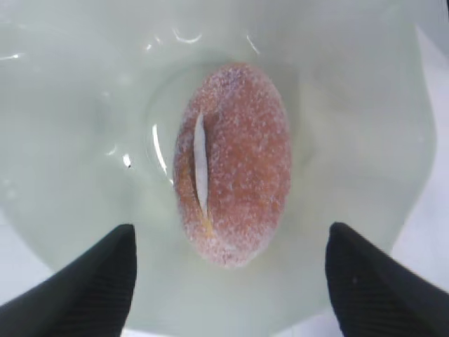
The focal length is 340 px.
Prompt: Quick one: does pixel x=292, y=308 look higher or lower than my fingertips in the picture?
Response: lower

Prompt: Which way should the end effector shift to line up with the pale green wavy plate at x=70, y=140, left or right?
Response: left

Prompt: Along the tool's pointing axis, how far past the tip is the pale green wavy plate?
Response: 3.2 inches

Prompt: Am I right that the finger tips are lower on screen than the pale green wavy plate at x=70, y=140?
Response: yes

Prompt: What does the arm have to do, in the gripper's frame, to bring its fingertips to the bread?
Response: 0.0 inches right, 0.4 inches up, 1.8 inches forward

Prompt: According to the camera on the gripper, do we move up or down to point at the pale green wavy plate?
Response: up

